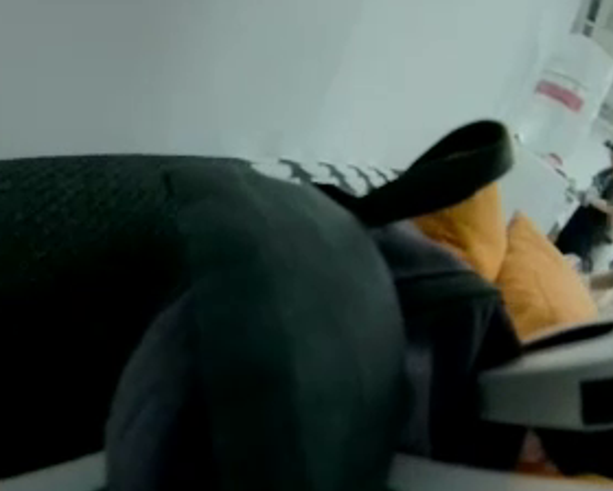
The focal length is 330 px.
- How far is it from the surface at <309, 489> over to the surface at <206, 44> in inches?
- About 10.1 inches apart.
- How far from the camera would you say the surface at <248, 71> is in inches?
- The camera is 10.0 inches from the surface at <248, 71>.
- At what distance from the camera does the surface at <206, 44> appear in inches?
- 8.3 inches, roughly.
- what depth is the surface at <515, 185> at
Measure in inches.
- The surface at <515, 185> sits about 55.3 inches away.
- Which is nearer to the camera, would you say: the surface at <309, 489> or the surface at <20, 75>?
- The surface at <309, 489> is the nearer one.
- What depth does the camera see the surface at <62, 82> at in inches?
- 6.0 inches or so.
